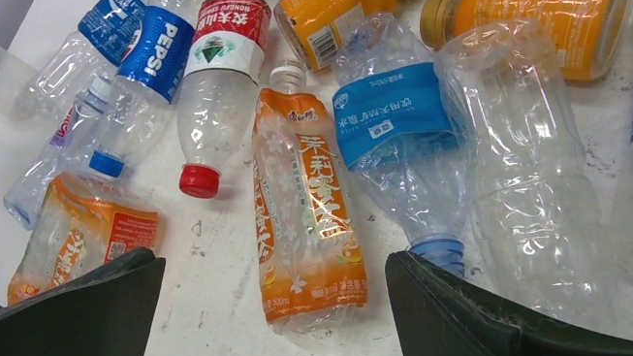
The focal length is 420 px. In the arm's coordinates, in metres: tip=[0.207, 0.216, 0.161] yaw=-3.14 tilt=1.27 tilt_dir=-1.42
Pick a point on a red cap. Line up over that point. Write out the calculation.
Red cap: at (200, 177)
Spot straight below the gripper: (362, 301)
Offset right in the image ≈ -0.125 m
Offset up in the image ≈ 0.105 m
Image right, in the arm's axes = (cos(yaw), sin(yaw)) = (cos(-3.14), sin(-3.14)) = (-1.000, -0.002)
Image up, in the arm's axes = (-sin(yaw), cos(yaw)) = (0.002, -1.000)
Move = offset right · image right + offset up · image up = -0.125 · (-1.000, -0.002) + 0.105 · (0.002, -1.000) = (0.125, -0.105) m
Target = tip + move = (0.207, 0.216) + (0.125, -0.105) = (0.332, 0.111) m
Distance to move = √(0.125² + (-0.105)²) = 0.163 m
Lined up before moving (within 0.02 m)? 0.163 ≥ 0.02, so no
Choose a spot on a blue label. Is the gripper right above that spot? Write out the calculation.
Blue label: at (154, 63)
Spot straight below the gripper: (362, 301)
Offset right in the image ≈ -0.185 m
Offset up in the image ≈ 0.233 m
Image right, in the arm's axes = (cos(yaw), sin(yaw)) = (cos(-3.14), sin(-3.14)) = (-1.000, -0.002)
Image up, in the arm's axes = (-sin(yaw), cos(yaw)) = (0.002, -1.000)
Move = offset right · image right + offset up · image up = -0.185 · (-1.000, -0.002) + 0.233 · (0.002, -1.000) = (0.185, -0.233) m
Target = tip + move = (0.207, 0.216) + (0.185, -0.233) = (0.392, -0.017) m
Distance to move = √(0.185² + (-0.233)²) = 0.298 m
Lined up (within 0.02 m)? 0.298 ≥ 0.02, so no
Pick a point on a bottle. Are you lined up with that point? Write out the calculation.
Bottle: at (219, 84)
Spot straight below the gripper: (362, 301)
Offset right in the image ≈ -0.106 m
Offset up in the image ≈ 0.181 m
Image right, in the arm's axes = (cos(yaw), sin(yaw)) = (cos(-3.14), sin(-3.14)) = (-1.000, -0.002)
Image up, in the arm's axes = (-sin(yaw), cos(yaw)) = (0.002, -1.000)
Move = offset right · image right + offset up · image up = -0.106 · (-1.000, -0.002) + 0.181 · (0.002, -1.000) = (0.106, -0.181) m
Target = tip + move = (0.207, 0.216) + (0.106, -0.181) = (0.313, 0.035) m
Distance to move = √(0.106² + (-0.181)²) = 0.210 m
Lined up (within 0.02 m)? 0.210 ≥ 0.02, so no
